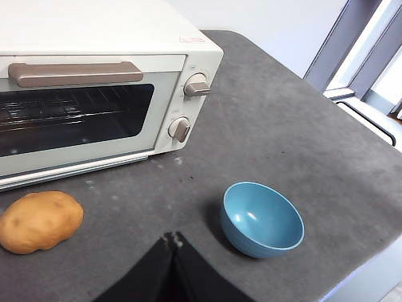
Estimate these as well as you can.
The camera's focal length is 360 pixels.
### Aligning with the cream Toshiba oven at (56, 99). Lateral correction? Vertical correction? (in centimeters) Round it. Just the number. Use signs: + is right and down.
(-13, 0)

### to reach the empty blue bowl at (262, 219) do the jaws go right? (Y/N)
Y

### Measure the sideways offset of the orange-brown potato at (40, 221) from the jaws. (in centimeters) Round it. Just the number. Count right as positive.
-14

